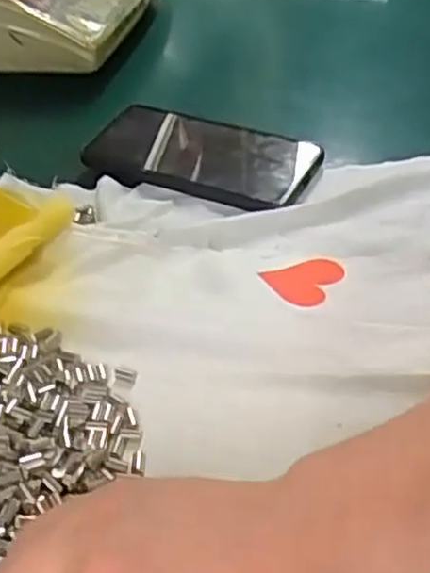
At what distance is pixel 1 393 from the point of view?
345mm

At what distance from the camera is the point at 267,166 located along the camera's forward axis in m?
0.490

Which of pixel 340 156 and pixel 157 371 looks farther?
pixel 340 156

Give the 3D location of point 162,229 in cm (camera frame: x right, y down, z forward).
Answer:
(-3.3, -3.5, 44.4)

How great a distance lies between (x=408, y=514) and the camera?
0.235m

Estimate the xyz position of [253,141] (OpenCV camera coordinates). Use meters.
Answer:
(0.026, -0.102, 0.512)

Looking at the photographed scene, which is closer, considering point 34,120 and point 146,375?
point 146,375

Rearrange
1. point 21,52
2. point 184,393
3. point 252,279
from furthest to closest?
point 21,52
point 252,279
point 184,393

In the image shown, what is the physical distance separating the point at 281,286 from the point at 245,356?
0.062 meters

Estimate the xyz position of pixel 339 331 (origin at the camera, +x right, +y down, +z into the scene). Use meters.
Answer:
(0.064, 0.024, 0.376)

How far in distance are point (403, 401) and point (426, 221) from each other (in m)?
0.148

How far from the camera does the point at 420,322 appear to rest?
1.251ft

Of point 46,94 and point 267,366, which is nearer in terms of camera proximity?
point 267,366

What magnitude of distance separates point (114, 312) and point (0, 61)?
1.125 feet

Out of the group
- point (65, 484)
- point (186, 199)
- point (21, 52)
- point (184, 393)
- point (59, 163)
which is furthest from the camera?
point (59, 163)

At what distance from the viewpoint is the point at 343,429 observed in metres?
0.330

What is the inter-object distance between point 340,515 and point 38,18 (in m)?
0.514

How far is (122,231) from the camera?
1.435 feet

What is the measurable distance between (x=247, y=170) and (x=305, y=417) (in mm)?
207

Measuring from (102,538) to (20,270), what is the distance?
0.792ft

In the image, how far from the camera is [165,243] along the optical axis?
435mm

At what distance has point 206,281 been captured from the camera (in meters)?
0.416

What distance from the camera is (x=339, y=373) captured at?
0.350 m
